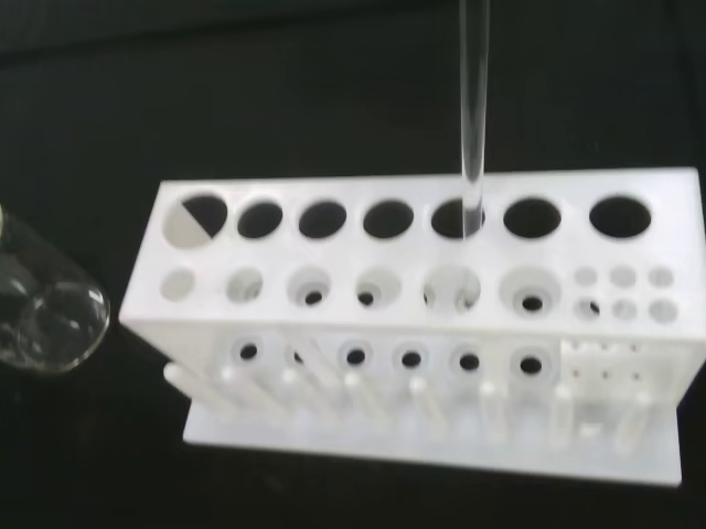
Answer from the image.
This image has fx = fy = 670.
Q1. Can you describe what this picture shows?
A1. A white plastic rack with round holes and a row of pegs sits on a black surface, with a clear rod or tube over one hole and a clear glass container at the left edge.

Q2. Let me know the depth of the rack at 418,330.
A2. 25 cm

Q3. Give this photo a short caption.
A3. Lab equipment on a dark surface

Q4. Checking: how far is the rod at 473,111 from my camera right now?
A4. 22 cm

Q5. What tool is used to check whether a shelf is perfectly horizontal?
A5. A spirit level

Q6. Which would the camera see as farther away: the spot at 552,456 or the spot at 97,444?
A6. the spot at 97,444

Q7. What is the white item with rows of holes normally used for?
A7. It holds test tubes upright.

